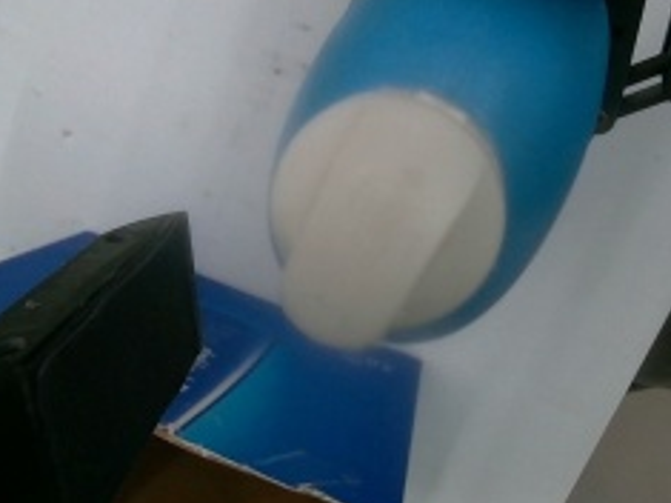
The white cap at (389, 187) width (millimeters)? 33 mm
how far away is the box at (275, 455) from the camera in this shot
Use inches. 11 in
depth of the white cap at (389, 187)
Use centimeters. 8 cm
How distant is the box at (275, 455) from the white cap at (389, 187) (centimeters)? 23 cm
